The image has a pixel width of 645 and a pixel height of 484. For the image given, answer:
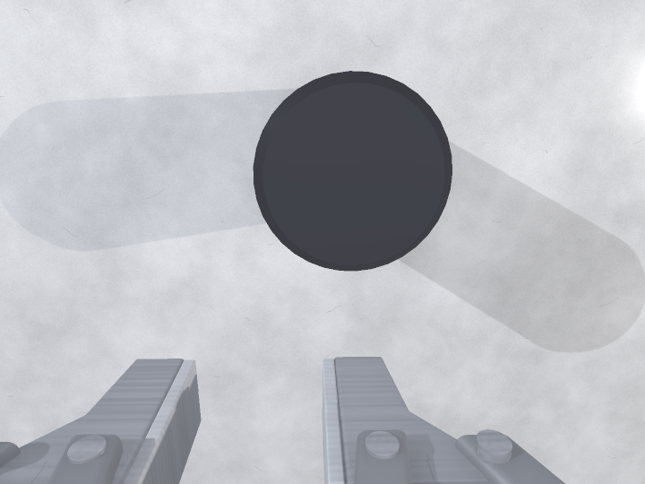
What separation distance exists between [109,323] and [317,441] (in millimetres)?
171

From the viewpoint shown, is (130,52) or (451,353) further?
(451,353)

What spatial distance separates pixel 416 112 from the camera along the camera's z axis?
152mm

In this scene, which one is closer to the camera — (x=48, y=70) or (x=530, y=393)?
(x=48, y=70)

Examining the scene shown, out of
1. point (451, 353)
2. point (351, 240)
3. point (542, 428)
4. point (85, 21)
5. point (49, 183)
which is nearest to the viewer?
point (351, 240)

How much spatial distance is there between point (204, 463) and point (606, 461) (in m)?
0.307

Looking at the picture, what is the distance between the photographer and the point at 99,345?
29.7 cm

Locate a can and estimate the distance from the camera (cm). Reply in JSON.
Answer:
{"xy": [352, 170], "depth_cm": 15.7}

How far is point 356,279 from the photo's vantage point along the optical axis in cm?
28.7

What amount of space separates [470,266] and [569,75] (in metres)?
0.126

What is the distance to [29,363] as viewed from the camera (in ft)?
0.984

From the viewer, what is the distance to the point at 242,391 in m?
0.310

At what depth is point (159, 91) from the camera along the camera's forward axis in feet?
0.824

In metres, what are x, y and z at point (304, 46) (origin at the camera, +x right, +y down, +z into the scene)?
(-0.010, -0.110, 0.246)

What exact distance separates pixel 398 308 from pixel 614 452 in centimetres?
21.1

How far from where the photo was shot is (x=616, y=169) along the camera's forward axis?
27.0 centimetres

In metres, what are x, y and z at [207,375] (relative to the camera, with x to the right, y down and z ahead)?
(-0.081, 0.094, 0.306)

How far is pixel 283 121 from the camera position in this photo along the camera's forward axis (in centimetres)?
15.1
